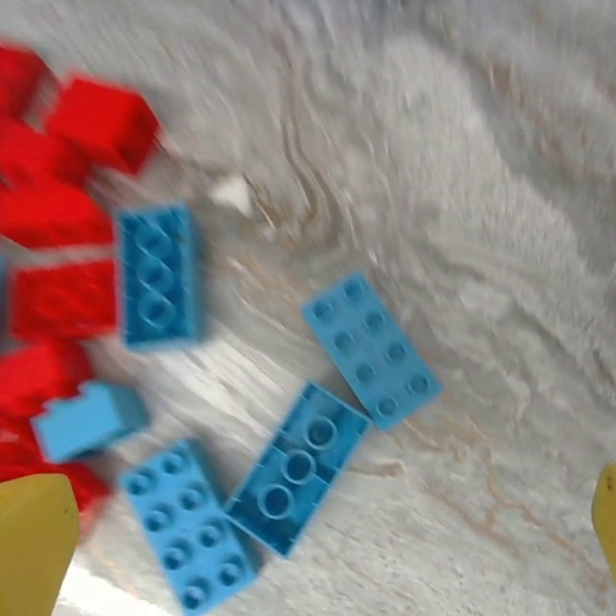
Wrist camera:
Query: Compared with the light blue brick at 79,425, which side edge of the frame is the glossy light-blue four-stud lego at 280,496 closer to, right or left?
Result: right
Query: If someone who confuses left with right were asked to point at the object on the right here, which would they point at, the glossy light-blue four-stud lego at 280,496 or the light blue brick at 79,425?
Result: the light blue brick
